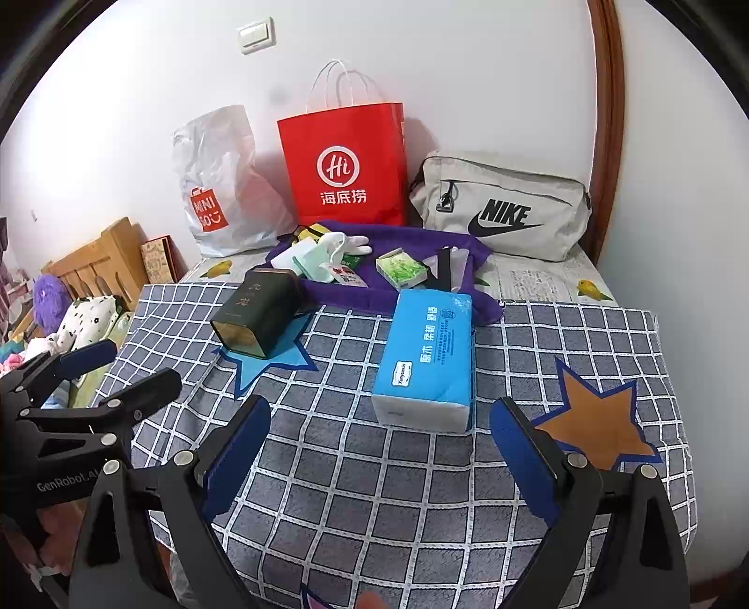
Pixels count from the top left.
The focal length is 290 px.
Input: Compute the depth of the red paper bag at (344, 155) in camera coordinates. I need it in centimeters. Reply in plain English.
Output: The z-distance from the camera to the red paper bag at (344, 155) is 47.7 cm.
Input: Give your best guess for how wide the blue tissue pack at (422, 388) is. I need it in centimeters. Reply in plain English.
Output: The blue tissue pack at (422, 388) measures 8.7 cm across.
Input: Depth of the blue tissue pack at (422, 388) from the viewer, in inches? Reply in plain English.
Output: The distance between the lens and the blue tissue pack at (422, 388) is 9.6 in.
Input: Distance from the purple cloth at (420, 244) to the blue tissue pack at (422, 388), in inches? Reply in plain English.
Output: Measured point to point, the blue tissue pack at (422, 388) and the purple cloth at (420, 244) are 13.7 in apart.
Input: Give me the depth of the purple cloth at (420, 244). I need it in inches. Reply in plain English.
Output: Relative to the camera, the purple cloth at (420, 244) sits at a depth of 20.7 in.
